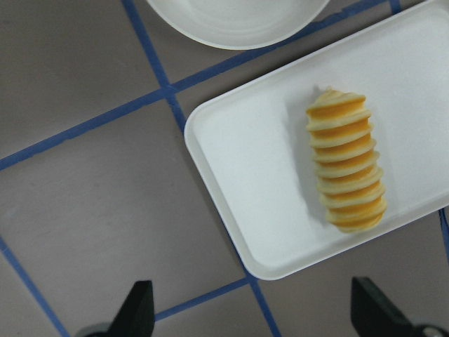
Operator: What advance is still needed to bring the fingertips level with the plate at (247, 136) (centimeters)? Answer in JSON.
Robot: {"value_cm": 19.6}
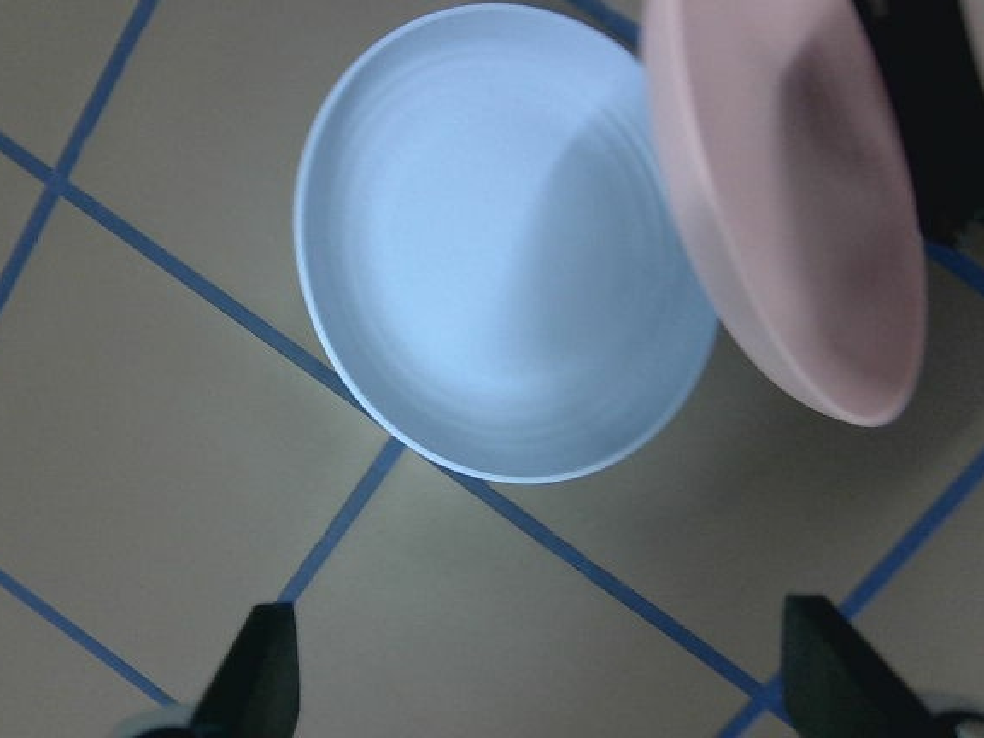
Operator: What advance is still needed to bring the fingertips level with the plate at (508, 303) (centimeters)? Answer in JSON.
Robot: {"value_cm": 23.0}
